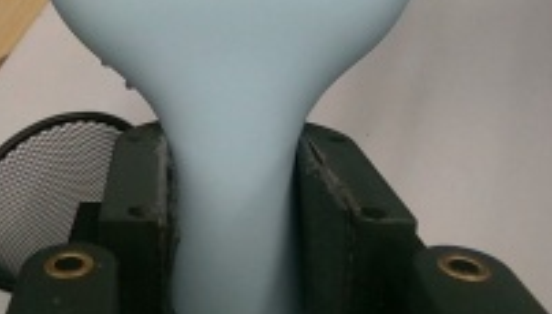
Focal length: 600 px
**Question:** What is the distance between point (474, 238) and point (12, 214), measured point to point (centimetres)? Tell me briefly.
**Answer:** It's about 22.8 cm.

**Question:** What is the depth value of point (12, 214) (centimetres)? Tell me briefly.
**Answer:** About 26.6 cm.

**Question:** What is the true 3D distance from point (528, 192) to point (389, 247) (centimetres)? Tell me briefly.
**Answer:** It comes to 27.8 cm.

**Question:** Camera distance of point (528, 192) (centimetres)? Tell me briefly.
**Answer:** 33.1 cm from the camera.

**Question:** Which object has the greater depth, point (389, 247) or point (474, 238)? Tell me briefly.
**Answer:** It would be point (474, 238).

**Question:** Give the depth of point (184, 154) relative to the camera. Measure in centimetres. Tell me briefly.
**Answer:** It's roughly 9.6 cm from the lens.

